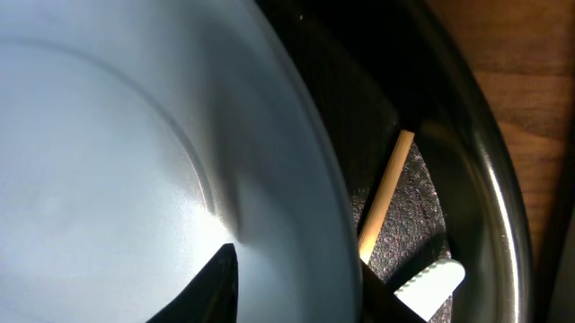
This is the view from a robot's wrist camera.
The surface at (204, 216) is at a depth of 109mm.
The plate near (107, 135) is at a depth of 103mm.
The surface at (437, 298) is at a depth of 107mm.
The surface at (188, 31) is at a depth of 91mm.
The surface at (329, 91) is at a depth of 93mm.
The surface at (343, 109) is at a depth of 94mm.
The Euclidean distance from the surface at (188, 31) to the plate near (107, 135) measures 47mm.
